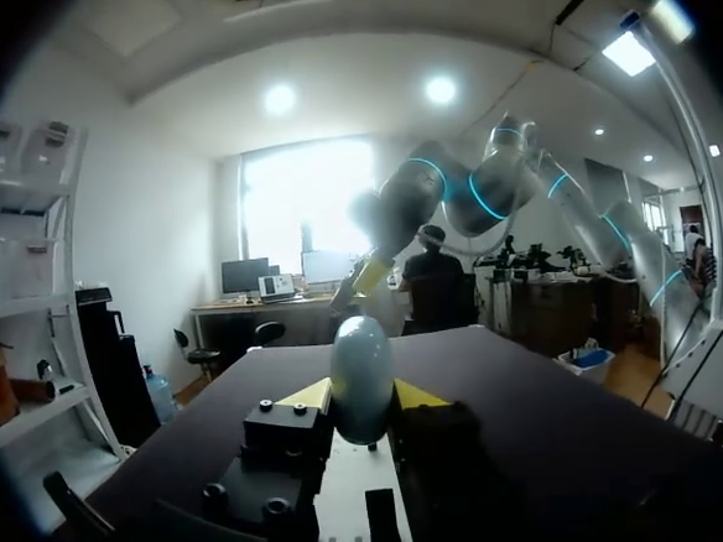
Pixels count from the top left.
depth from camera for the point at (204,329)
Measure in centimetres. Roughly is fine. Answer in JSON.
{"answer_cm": 213}

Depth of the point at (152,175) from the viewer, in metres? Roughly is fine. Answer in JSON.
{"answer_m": 1.61}

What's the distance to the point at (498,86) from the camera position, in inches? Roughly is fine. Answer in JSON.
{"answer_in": 68}

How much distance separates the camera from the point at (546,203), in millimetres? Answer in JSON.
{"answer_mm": 2420}

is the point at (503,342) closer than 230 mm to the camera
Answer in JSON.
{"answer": false}

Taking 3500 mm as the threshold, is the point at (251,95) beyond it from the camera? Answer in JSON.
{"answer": false}

